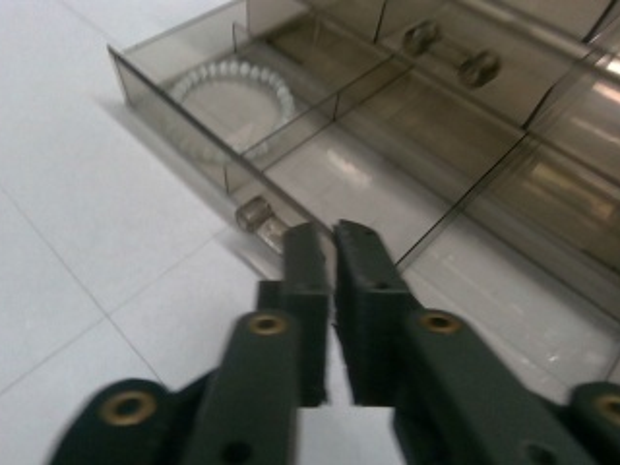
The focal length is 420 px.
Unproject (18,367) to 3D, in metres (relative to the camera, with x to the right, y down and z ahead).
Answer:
(-0.093, 0.043, 0.128)

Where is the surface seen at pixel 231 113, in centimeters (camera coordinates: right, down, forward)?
(-3.9, -5.8, 20.5)

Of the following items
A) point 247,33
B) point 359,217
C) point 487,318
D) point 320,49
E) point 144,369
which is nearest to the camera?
point 144,369

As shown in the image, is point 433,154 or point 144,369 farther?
point 433,154

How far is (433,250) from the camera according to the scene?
0.557 feet

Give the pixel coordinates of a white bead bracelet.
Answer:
(231, 92)

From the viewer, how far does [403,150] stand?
0.658 feet

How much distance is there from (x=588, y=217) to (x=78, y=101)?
23.0cm

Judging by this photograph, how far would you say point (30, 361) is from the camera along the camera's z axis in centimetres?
13.0

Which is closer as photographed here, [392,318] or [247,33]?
[392,318]

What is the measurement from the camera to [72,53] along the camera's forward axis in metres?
0.220

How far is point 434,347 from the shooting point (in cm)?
6.3

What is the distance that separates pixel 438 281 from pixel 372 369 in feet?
0.321

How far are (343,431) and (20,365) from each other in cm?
10.4

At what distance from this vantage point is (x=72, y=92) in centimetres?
20.3

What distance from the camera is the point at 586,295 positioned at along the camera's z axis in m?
0.166

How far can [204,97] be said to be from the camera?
20.9 cm

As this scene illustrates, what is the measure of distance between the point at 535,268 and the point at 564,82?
0.070m
